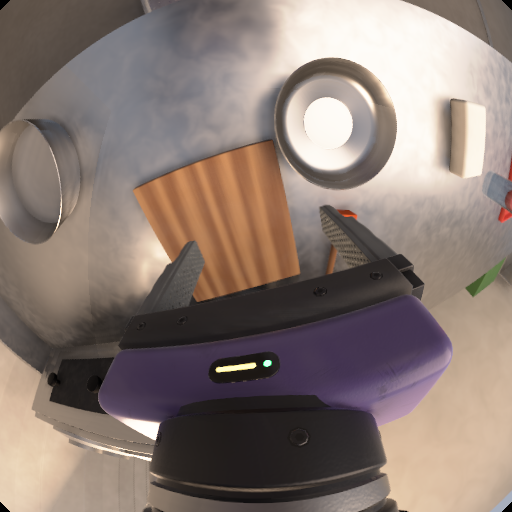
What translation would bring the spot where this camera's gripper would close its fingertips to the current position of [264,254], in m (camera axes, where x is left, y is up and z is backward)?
(-0.018, -0.014, -0.331)

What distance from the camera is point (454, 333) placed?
1549 millimetres

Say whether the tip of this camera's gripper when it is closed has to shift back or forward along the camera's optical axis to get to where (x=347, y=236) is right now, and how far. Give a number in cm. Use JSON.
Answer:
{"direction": "back", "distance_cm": 6.8}

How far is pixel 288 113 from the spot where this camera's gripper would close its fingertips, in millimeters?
295

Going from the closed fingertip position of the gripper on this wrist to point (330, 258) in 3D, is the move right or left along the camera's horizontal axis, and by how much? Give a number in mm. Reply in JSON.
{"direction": "right", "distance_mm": 198}

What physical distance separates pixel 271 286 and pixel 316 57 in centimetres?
58.8

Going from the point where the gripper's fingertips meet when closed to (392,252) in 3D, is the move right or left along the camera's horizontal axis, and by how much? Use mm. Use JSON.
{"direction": "right", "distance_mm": 63}

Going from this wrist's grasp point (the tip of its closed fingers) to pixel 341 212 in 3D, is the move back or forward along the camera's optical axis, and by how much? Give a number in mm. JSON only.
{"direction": "forward", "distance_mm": 285}

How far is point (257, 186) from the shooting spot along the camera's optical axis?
1.360ft

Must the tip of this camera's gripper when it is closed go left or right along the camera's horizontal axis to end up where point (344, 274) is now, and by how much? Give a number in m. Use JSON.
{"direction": "right", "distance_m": 0.029}

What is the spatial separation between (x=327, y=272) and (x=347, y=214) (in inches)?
7.26

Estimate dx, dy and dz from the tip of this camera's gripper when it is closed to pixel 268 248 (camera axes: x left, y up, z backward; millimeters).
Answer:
(-27, 0, -322)

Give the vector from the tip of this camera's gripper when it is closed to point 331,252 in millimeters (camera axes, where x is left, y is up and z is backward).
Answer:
(-198, -9, -361)

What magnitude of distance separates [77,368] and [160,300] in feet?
3.263

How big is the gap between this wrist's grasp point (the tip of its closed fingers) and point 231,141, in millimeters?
283

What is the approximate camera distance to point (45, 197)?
0.342 metres

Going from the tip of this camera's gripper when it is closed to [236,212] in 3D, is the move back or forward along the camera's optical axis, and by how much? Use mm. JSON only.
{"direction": "forward", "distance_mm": 258}

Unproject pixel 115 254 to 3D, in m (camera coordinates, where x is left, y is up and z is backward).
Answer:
(0.370, 0.004, -0.481)

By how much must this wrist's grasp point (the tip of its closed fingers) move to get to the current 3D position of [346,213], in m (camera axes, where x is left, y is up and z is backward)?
(-0.210, 0.082, -0.281)

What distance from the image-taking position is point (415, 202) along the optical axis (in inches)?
19.78
